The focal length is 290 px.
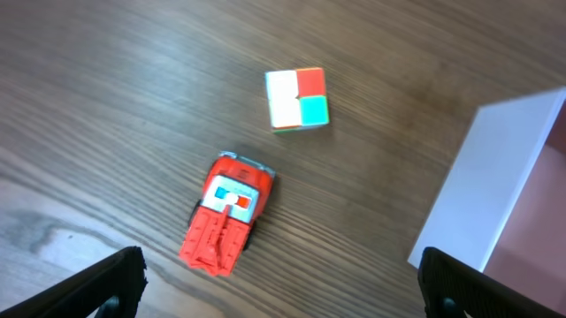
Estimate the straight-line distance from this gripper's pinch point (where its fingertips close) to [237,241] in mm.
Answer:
136

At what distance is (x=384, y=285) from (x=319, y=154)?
163mm

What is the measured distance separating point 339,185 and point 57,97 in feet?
0.990

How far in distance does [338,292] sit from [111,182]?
10.44 inches

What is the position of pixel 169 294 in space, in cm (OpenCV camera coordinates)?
(-11.9, 14.1, 29.7)

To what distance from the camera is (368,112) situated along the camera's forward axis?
1.021ft

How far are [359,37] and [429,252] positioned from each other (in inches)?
10.86

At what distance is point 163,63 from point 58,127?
12.3 cm

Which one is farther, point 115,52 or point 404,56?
point 404,56

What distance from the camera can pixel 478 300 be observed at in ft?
0.220

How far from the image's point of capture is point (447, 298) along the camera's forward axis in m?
0.080

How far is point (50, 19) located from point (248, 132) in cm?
22.6

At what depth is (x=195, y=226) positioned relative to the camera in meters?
0.220

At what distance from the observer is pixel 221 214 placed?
22.4 cm

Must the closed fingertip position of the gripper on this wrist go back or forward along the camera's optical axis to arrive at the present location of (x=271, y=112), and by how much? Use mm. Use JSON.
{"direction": "forward", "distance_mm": 157}

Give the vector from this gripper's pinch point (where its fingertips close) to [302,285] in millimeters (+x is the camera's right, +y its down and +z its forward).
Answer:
(20, 102, 213)

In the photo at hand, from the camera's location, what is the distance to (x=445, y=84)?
31.8 centimetres

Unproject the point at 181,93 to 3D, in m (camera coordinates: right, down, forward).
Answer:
(-0.105, -0.069, 0.295)

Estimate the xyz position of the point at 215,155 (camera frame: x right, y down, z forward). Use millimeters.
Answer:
(-71, -4, 299)

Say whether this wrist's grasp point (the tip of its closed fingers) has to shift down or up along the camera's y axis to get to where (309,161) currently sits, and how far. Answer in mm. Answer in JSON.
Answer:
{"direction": "up", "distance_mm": 32}

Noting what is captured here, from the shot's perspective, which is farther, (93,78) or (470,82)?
(470,82)

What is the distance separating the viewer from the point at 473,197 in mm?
268

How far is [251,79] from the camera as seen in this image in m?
0.301

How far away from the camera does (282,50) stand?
11.94 inches
